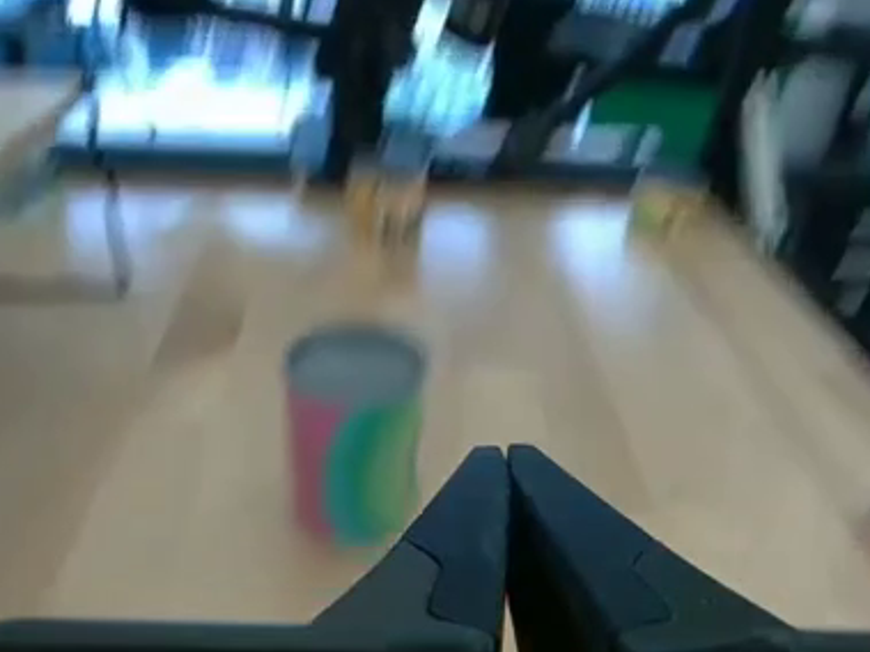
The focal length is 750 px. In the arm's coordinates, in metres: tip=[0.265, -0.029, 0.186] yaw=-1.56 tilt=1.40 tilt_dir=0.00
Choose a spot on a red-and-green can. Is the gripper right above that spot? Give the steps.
Red-and-green can: pixel (356, 432)
Where the gripper would land: below the picture
Gap right in the picture ≈ -0.033 m
Gap up in the picture ≈ 0.166 m
Picture right, in the arm's axes = (cos(yaw), sin(yaw)) = (cos(-1.56), sin(-1.56)) = (0.011, -1.000)
Picture up, in the arm's axes = (-sin(yaw), cos(yaw)) = (1.000, 0.011)
Move = gap right × picture right + gap up × picture up = -0.033 × (0.011, -1.000) + 0.166 × (1.000, 0.011) = (0.166, 0.035) m
Goal = tip + move = (0.265, -0.029) + (0.166, 0.035) = (0.431, 0.006) m
Length of the move = √(0.166² + 0.035²) = 0.170 m
Lined up (within 0.02 m)? 0.170 ≥ 0.02, so no
